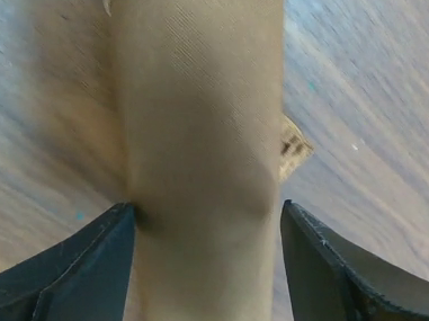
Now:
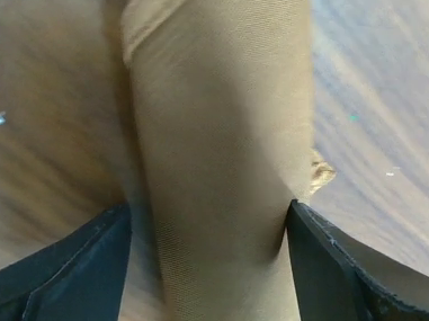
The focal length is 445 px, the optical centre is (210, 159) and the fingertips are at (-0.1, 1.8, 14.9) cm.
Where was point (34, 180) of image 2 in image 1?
out of view
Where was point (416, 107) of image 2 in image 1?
[378, 79]
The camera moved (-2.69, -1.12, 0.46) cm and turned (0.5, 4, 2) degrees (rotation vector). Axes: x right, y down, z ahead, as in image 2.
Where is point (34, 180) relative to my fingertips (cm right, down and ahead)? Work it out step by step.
Same point in image 1: out of view, so can't triangulate
Depth ≈ 13.6 cm
Right of the camera = (x - centre x) × depth / focal length = (34 - 210) × 13.6 / 445 = -5.4 cm
Down from the camera = (y - centre y) × depth / focal length = (180 - 159) × 13.6 / 445 = 0.6 cm
From the fingertips = (right, down, depth) - fingertips = (-5.4, 0.6, 13.6) - (-0.1, 1.8, 14.9) = (-5.3, -1.2, -1.3) cm
Is that point where the fingertips would close? no
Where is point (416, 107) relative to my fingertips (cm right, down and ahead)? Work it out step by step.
Same point in image 1: (378, 79)
Lens distortion: small
Without the rotation = (378, 79) rotated by (-0.5, -4, -2) degrees = (340, 80)
Shift in x = 340 - 416 = -76 px
Pixels from centre = 340 - 210 = 130 px
Depth = (focal length × move right - pixels from centre × move ahead) / shift = (445 × (-2.69) - 130 × 0.46) / (-76) = (-1197.05 - 59.8) / (-76) = -1256.85 / (-76) = 16.5 cm
Right of the camera = (x - centre x) × depth / focal length = (416 - 210) × 16.5 / 445 = 7.6 cm
Down from the camera = (y - centre y) × depth / focal length = (107 - 159) × 16.5 / 445 = -1.9 cm
From the fingertips = (right, down, depth) - fingertips = (7.6, -1.9, 16.5) - (-0.1, 1.8, 14.9) = (7.7, -3.7, 1.6) cm
Is that point where the fingertips would close? no
